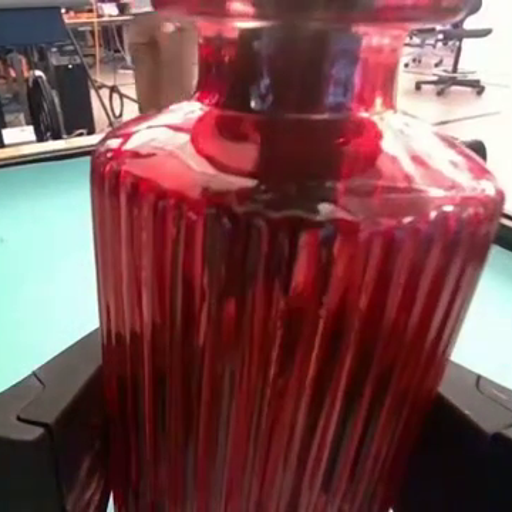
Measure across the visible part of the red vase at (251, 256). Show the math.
Actual size: about 5.0 cm
Edges: (97, 256), (485, 256)
Size in the image = 485 - 97 = 388 px
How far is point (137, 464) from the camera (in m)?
0.076
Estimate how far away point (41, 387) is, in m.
0.069
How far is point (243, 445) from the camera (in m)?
0.062
